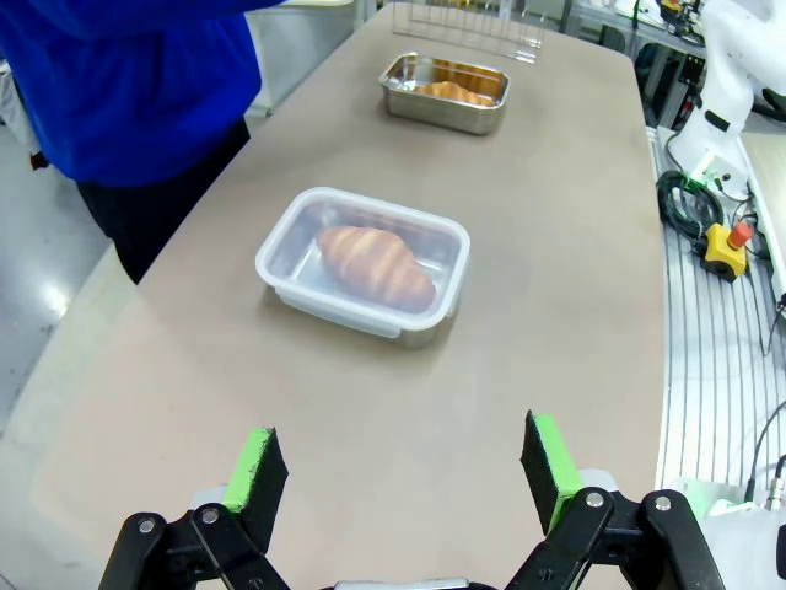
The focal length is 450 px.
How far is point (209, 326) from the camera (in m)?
0.443
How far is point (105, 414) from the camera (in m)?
0.384
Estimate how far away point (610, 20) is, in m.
1.346
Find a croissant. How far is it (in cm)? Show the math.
Location: (375, 264)
Opposite edges: (353, 290), (403, 240)
Span in pixels = sqrt((403 - 353)**2 + (290 - 240)**2) = 71 px
True span ~ 7.1 cm
Distance from the camera = focal length * true span / span in pixels = 450 * 7.1 / 71 = 45.0 cm
